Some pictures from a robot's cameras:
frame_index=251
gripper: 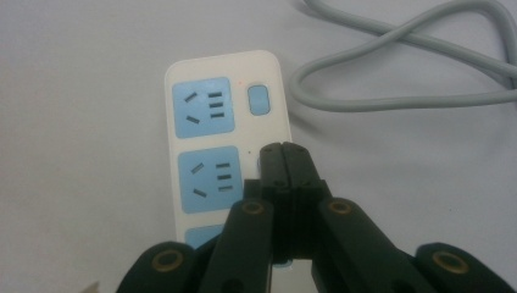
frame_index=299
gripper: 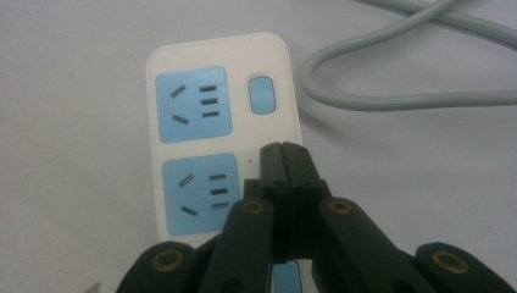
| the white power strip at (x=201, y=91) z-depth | 13 cm |
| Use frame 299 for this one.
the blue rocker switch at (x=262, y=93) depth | 13 cm |
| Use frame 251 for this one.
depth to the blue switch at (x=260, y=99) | 16 cm |
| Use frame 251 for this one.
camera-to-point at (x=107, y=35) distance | 20 cm |
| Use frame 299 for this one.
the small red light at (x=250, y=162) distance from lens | 12 cm |
